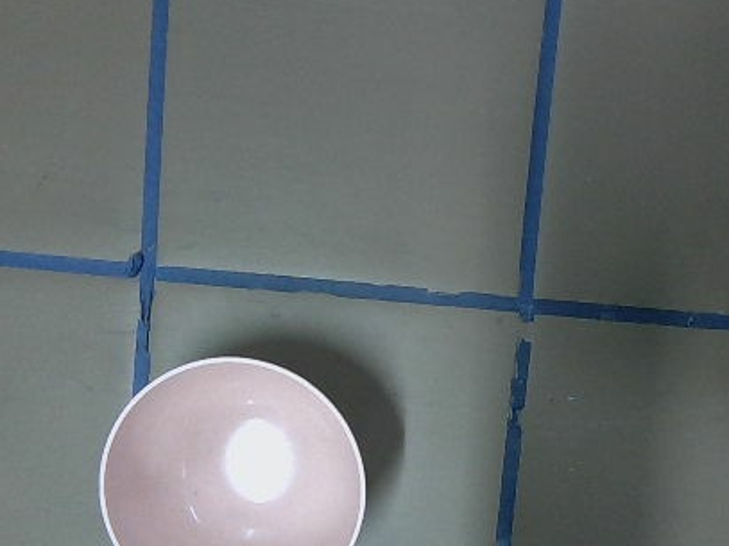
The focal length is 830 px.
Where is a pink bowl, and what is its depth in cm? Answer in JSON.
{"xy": [233, 484], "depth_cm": 52.6}
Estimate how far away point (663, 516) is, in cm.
53.3
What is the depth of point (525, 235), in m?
0.52
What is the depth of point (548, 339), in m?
0.52
